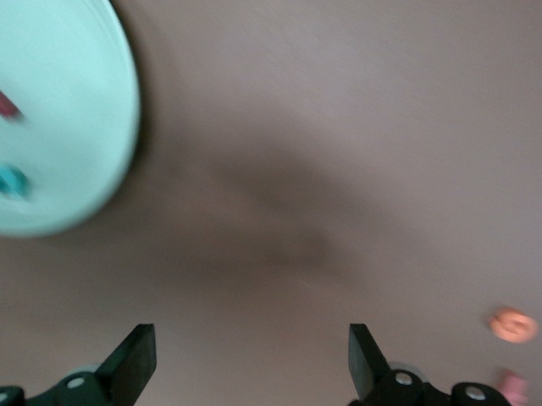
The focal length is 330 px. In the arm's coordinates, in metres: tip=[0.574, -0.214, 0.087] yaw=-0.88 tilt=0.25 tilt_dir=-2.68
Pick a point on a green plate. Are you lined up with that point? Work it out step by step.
Green plate: pixel (69, 75)
Going straight down, the gripper lands at: (266, 248)
Gap right in the image ≈ -0.127 m
Gap up in the image ≈ 0.127 m
Image right, in the arm's axes = (cos(yaw), sin(yaw)) = (cos(-0.88), sin(-0.88)) = (0.637, -0.771)
Image up, in the arm's axes = (-sin(yaw), cos(yaw)) = (0.771, 0.637)
Move = gap right × image right + gap up × image up = -0.127 × (0.637, -0.771) + 0.127 × (0.771, 0.637) = (0.017, 0.179) m
Target = tip + move = (0.574, -0.214) + (0.017, 0.179) = (0.591, -0.035) m
Length of the move = √(0.017² + 0.179²) = 0.180 m
Lined up (within 0.02 m)? 0.180 ≥ 0.02, so no
